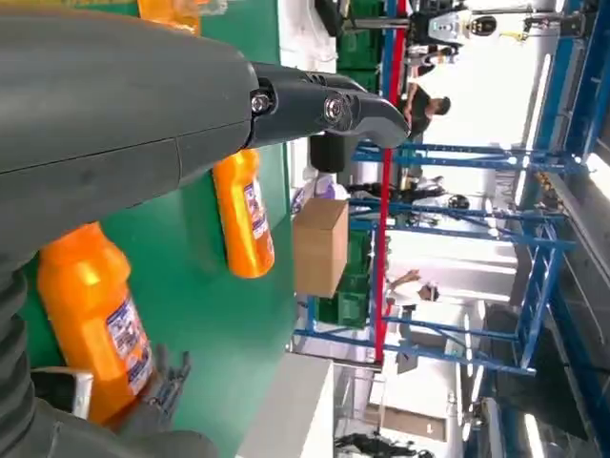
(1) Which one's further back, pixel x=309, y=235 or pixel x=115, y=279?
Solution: pixel x=309, y=235
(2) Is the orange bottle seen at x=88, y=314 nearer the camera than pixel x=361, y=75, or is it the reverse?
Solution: the orange bottle seen at x=88, y=314
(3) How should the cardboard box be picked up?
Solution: Grip opposite sides gently, without crushing it.
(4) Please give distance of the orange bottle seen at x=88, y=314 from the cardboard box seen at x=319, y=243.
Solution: about 27.8 inches
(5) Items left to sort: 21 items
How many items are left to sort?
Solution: There are 21 items left to sort.
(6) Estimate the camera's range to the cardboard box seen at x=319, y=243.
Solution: about 40.2 inches
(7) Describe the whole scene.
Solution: The view is turned sideways and shows dark robot parts over a green surface with orange bottles and a cardboard box. Behind it are blue metal frames, a red bar and green crates. A few people and other machines can be seen in a bright indoor space.
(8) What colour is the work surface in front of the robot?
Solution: Green
